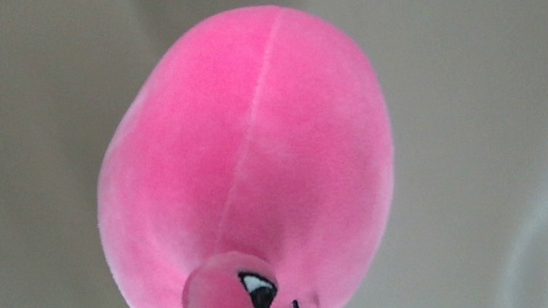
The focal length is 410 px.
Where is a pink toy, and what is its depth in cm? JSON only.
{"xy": [246, 165], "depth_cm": 15.2}
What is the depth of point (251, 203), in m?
0.149
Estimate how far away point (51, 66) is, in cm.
39.4
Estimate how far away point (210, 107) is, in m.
0.155
